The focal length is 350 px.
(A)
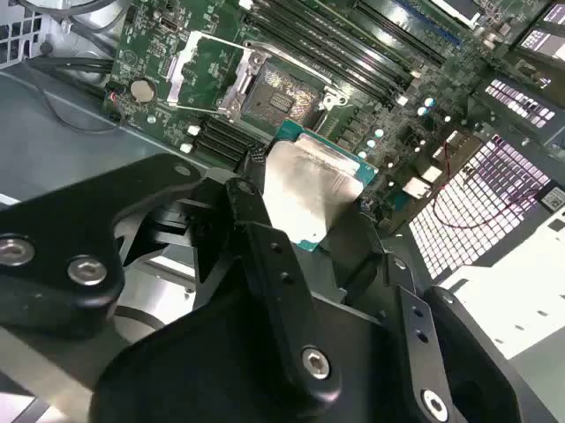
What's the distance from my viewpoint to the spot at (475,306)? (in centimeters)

50.2 centimeters.

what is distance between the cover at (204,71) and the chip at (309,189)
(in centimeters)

20.6 centimeters

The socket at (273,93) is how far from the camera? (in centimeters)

The depth is 30.9 centimeters.

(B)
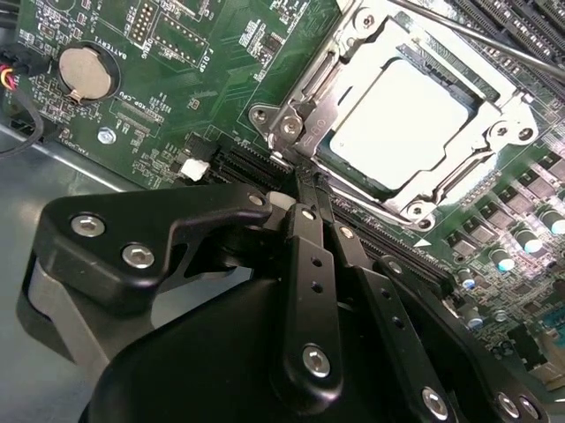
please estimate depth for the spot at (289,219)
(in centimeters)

Roughly 11.3 centimeters.

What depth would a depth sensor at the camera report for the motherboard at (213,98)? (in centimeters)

I'd estimate 14.3 centimeters.

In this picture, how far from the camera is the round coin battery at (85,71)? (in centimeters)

Maybe 13.4 centimeters.

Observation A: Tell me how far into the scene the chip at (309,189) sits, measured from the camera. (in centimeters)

Approximately 14.8 centimeters.

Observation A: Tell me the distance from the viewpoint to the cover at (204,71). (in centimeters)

Its depth is about 30.2 centimeters.

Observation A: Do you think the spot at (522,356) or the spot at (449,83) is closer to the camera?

Looks like the spot at (449,83).

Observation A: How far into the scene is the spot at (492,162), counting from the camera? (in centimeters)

It's about 28.0 centimeters away.

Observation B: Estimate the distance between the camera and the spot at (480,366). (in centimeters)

Somewhere near 8.4 centimeters.

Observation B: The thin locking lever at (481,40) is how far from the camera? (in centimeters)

Depth: 12.3 centimeters.

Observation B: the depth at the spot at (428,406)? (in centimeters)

Estimated at 6.3 centimeters.

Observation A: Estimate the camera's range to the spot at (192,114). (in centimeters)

Depth: 32.4 centimeters.

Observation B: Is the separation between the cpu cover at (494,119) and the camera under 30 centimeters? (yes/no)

Yes

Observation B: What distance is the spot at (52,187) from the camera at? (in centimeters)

14.5 centimeters.

